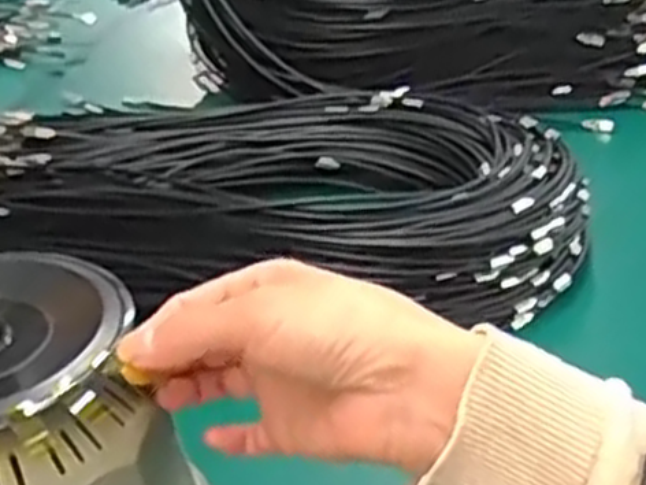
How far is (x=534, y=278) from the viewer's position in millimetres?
633

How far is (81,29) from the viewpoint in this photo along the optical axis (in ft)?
3.74

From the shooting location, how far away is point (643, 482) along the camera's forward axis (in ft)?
1.07

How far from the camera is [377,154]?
77.5 centimetres

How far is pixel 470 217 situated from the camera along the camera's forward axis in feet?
2.01

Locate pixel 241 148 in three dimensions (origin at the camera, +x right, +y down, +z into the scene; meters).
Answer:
(-0.061, -0.070, 0.777)

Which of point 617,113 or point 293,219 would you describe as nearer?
point 293,219

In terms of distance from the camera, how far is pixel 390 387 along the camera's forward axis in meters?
0.34

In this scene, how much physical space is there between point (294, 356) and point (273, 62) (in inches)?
23.28

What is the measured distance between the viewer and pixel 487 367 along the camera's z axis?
1.075ft

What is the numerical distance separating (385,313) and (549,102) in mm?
612

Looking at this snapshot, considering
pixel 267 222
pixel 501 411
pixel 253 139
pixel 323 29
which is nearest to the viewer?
pixel 501 411

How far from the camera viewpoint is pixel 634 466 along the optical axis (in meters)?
0.32

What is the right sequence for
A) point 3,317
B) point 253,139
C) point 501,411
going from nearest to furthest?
1. point 501,411
2. point 3,317
3. point 253,139

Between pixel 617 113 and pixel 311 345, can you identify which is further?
pixel 617 113

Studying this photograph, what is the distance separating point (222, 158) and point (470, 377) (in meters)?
0.47

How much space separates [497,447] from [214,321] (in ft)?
0.34

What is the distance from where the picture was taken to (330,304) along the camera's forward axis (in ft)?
1.13

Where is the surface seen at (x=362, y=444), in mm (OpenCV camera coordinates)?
(13, 69, 346)

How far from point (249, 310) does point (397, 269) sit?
0.858 ft

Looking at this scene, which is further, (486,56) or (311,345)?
(486,56)

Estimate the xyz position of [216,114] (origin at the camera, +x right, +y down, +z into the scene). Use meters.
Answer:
(-0.085, -0.103, 0.836)
